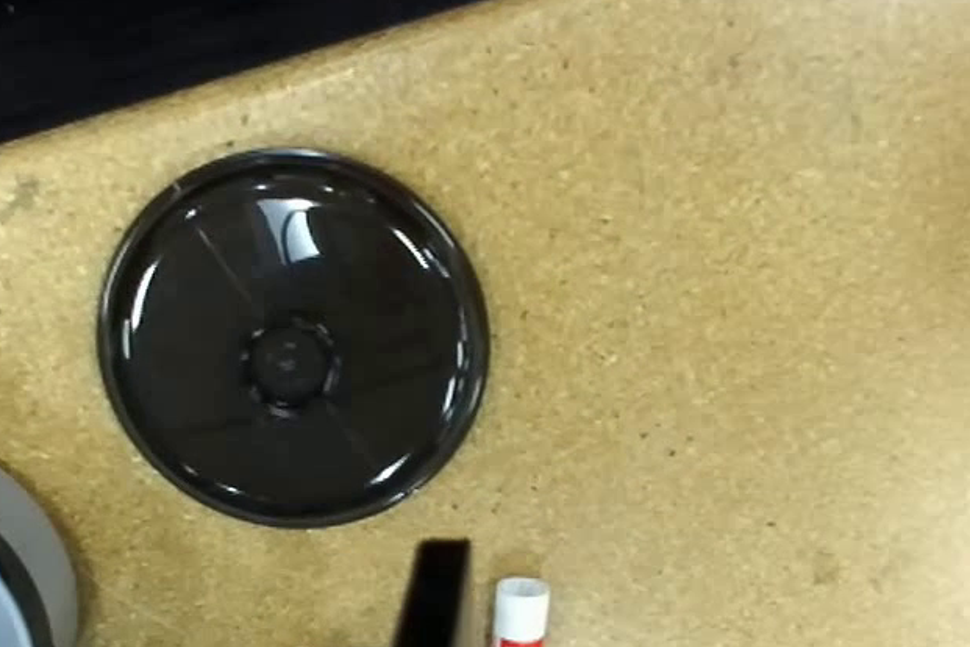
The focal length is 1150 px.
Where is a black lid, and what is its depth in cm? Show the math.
Location: (295, 305)
Endpoints: (100, 338), (488, 338)
Size in pixels = 488 - 100 = 388 px
Actual size: about 12.1 cm
Depth = focal length * actual size / size in pixels = 1150 * 12.1 / 388 = 35.9 cm
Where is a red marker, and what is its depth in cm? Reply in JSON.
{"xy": [517, 594], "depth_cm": 39.5}
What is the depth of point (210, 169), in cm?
34.7
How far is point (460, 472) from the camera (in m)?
0.394
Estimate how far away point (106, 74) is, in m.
1.049
